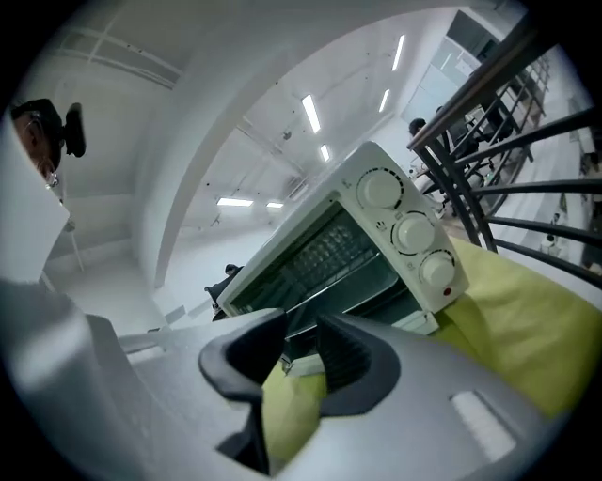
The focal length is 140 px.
(1) Estimate the distance from the camera to the rack at <331, 276>. Report lengths in mm. Roughly is fine.
Solution: 469
(2) Has the knobs at <415, 231> got more than 92 mm of space between it and the camera? True or false?
Solution: true
(3) What distance separates the surface at <383, 224> from the camera, in mm? Roughly is fine.
Solution: 152
